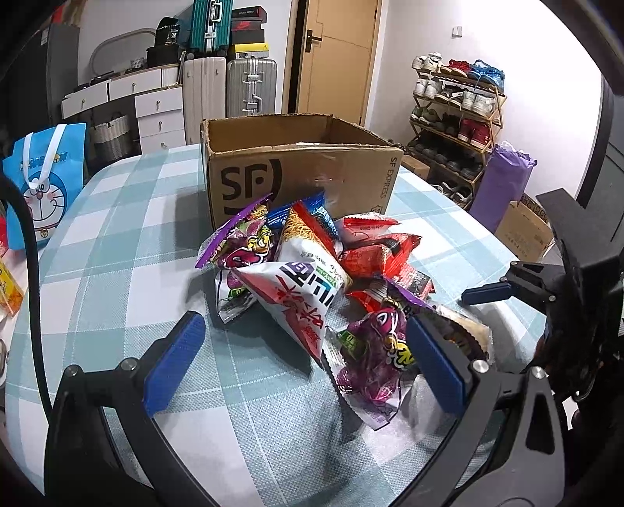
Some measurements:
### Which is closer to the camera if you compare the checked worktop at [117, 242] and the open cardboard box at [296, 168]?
open cardboard box

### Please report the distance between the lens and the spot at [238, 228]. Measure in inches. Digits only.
8.7

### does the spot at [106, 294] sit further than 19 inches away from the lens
no

